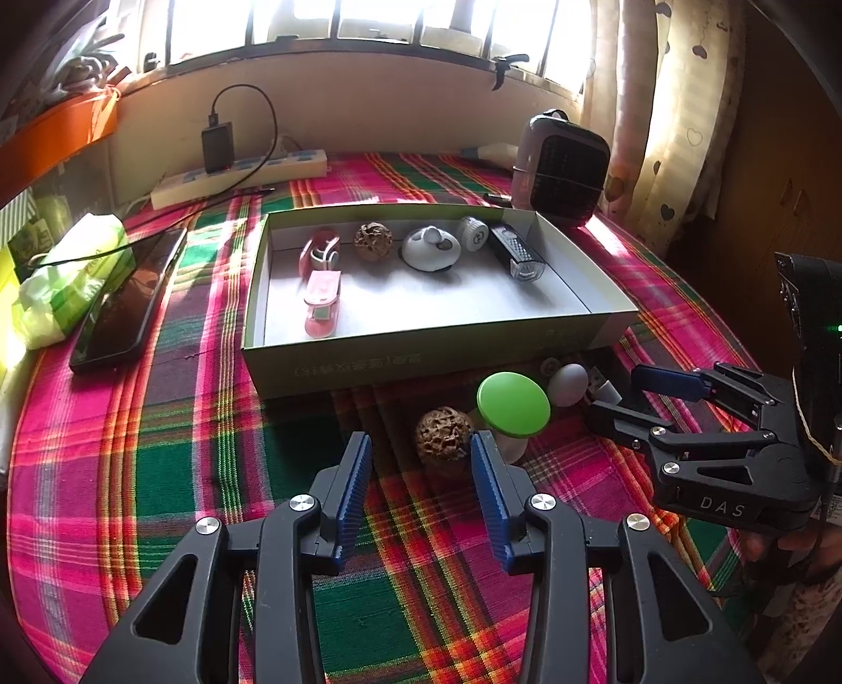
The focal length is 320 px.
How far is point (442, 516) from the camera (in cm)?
12.3
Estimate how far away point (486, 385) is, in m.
0.14
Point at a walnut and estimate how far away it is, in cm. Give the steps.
Pixel: (372, 241)
Edge pixels: (355, 247), (391, 235)
Span in pixels = √((391 - 355)² + (247 - 235)²) = 38 px
Actual span ≈ 2.7 cm
Depth = focal length · actual span / span in pixels = 320 · 2.7 / 38 = 22.7 cm
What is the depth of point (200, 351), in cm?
15.9
